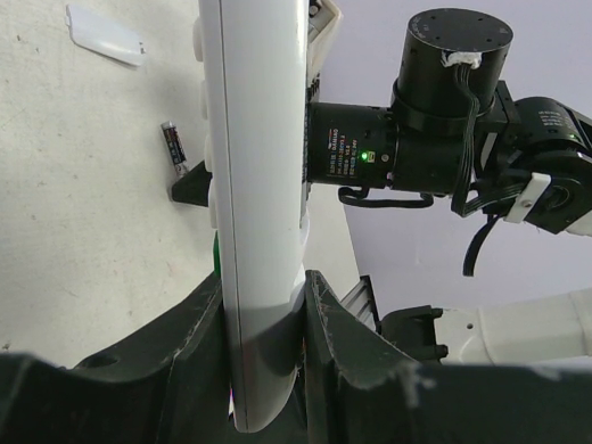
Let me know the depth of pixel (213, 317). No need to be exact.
0.10 meters.
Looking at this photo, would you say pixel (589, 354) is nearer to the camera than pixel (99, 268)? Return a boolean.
False
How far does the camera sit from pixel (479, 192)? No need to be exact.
0.29 meters.
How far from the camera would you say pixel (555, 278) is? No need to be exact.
0.73 meters.
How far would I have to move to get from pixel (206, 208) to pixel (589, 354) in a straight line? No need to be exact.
0.39 meters.
